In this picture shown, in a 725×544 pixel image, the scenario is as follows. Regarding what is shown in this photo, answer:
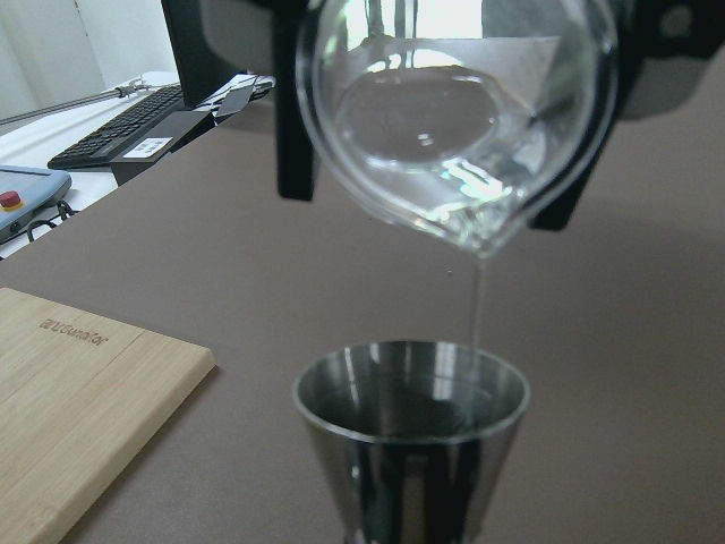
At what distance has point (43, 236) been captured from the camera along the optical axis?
1.900 ft

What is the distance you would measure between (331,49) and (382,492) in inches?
3.46

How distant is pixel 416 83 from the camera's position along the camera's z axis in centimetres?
9.1

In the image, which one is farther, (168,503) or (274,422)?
(274,422)

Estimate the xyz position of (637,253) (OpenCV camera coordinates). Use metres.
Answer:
(0.243, -0.019, 0.467)

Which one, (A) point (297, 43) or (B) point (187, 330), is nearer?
(A) point (297, 43)

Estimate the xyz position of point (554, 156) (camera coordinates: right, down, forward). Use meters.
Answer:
(0.035, -0.022, 0.097)

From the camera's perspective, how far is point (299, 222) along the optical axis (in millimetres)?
561

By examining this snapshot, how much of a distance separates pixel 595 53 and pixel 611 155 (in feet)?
1.977

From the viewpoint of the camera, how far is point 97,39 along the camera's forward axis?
2.004 m

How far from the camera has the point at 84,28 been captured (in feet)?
6.392

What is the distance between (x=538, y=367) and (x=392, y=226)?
0.225 meters

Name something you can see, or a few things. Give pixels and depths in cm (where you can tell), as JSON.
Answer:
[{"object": "clear glass pitcher", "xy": [453, 126]}, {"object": "steel jigger", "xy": [415, 421], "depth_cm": 13.8}]

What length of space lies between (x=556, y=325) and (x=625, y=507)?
0.147 metres

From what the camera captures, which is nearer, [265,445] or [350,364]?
[350,364]

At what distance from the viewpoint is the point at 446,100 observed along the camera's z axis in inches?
3.62

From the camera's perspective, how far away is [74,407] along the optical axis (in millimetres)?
352

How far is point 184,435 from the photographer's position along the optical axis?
1.141 feet
